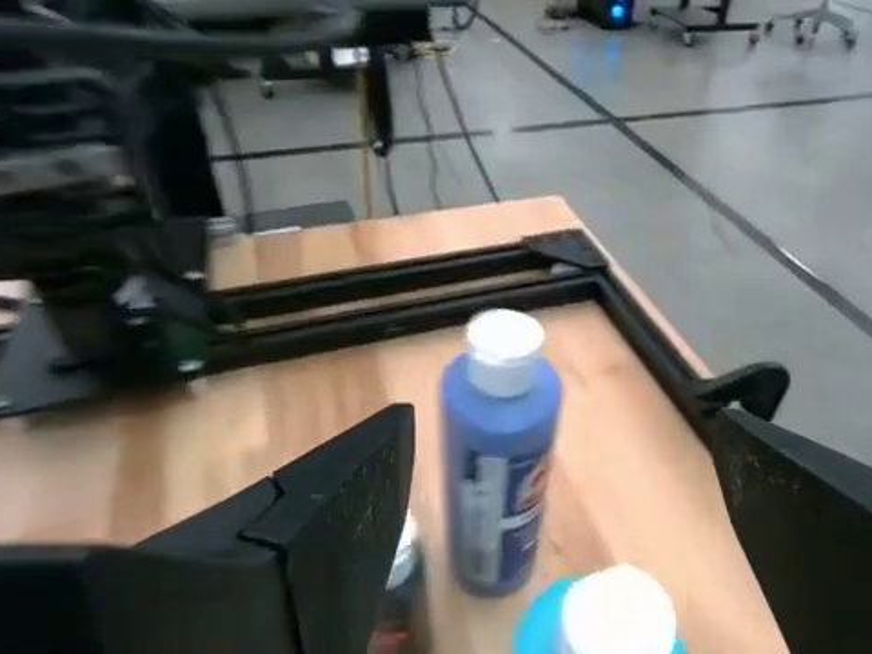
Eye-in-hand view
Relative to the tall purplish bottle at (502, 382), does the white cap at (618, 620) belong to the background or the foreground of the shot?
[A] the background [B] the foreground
B

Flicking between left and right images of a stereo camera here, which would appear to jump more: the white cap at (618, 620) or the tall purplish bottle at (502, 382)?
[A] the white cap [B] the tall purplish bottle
A

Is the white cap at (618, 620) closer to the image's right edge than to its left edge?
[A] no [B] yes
B

